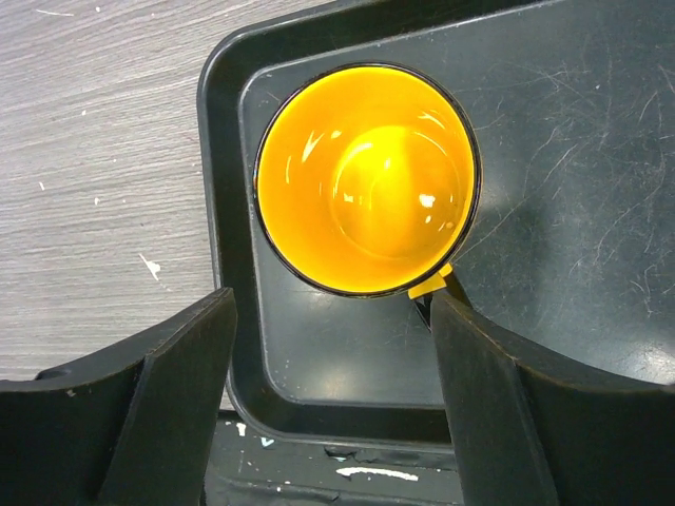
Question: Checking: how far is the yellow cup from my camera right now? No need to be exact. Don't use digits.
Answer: eight inches

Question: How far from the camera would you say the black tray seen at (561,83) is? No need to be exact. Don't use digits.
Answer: eight inches

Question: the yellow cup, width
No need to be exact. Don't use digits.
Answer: three inches

